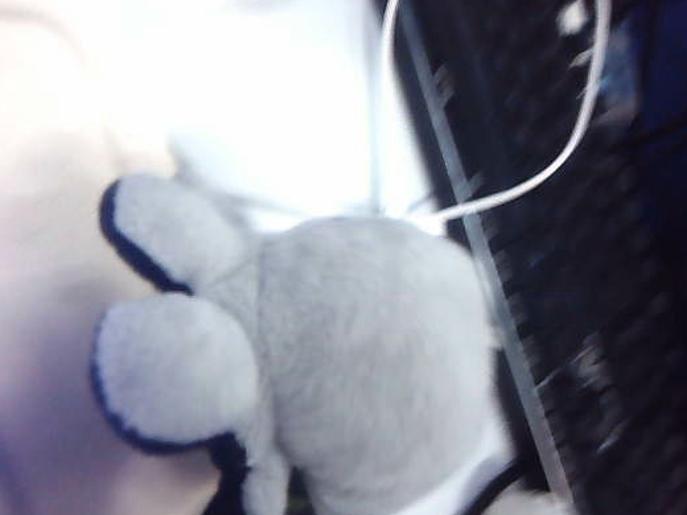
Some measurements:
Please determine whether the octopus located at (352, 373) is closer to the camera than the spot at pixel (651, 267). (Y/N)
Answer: Y
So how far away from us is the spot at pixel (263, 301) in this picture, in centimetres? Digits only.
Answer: 9.5
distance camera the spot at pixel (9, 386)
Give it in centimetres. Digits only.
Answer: 16.2
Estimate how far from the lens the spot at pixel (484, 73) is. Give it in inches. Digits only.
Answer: 11.2
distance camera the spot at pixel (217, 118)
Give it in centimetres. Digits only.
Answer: 21.6
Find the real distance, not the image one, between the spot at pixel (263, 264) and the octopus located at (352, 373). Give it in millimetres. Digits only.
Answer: 23
